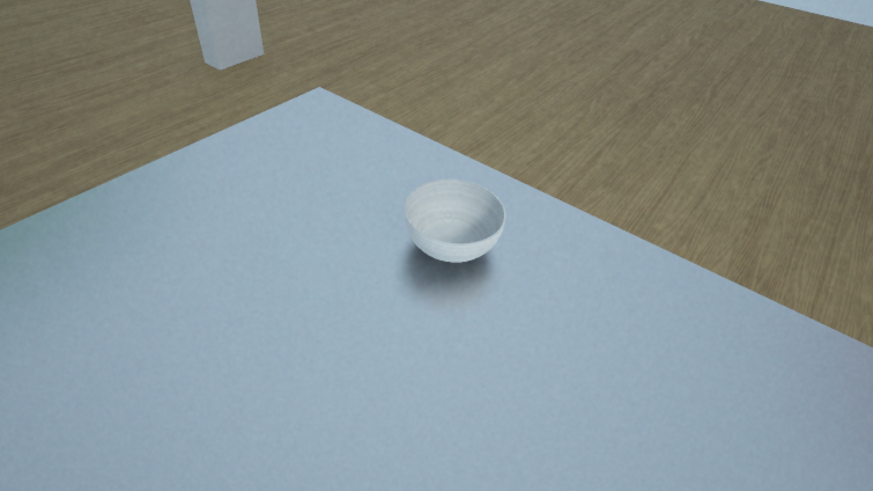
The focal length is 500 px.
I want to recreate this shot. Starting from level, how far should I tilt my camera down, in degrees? 44 degrees
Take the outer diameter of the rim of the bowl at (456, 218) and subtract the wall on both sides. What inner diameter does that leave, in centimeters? 11.6 cm
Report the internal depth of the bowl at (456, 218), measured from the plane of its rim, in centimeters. 5.2 cm
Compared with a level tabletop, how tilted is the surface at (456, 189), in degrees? 83 degrees
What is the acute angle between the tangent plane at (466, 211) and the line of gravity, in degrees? 37 degrees
